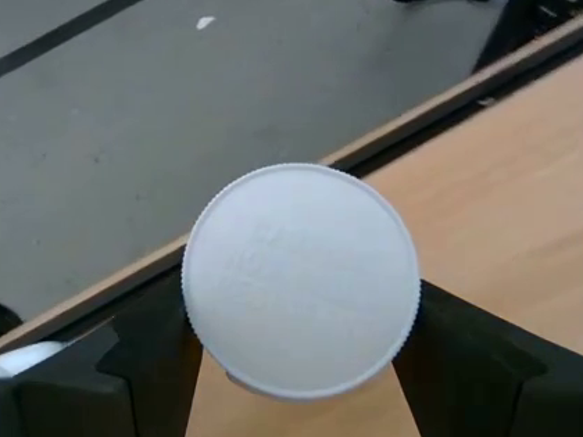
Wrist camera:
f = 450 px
Query: what depth is the white cap at (301, 280) at
Answer in cm. Digits only.
Result: 8.2
Query: Is it the shelf board at (580, 196) or the spot at (201, 219) that's closer to the camera?
Result: spot at (201, 219)
Query: Along the viewing direction, how far away is the spot at (328, 176) in cm? Digits only.
Result: 8.7
